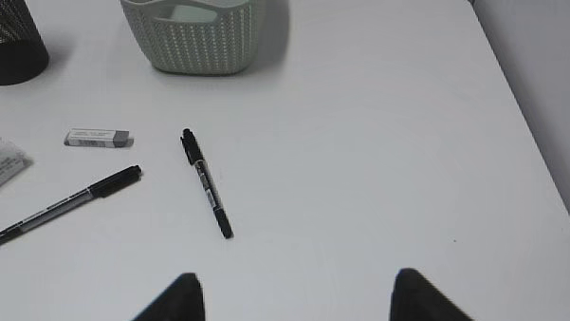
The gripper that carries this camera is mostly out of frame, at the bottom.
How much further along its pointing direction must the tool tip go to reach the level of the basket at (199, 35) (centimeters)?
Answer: 41.5
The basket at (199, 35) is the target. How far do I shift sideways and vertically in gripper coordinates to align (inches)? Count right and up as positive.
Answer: [-3.8, 1.5]
